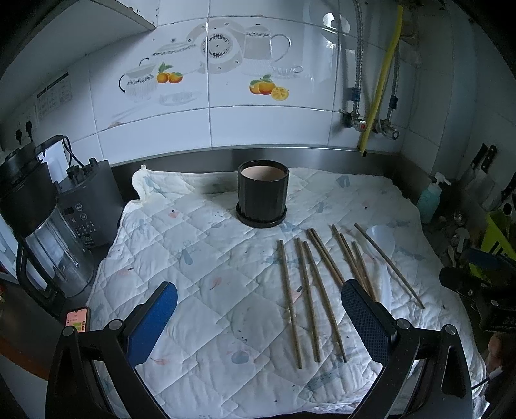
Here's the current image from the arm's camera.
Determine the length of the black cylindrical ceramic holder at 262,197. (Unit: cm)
15.4 cm
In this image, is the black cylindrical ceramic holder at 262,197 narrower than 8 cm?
no
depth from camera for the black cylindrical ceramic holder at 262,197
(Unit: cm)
37.3 cm
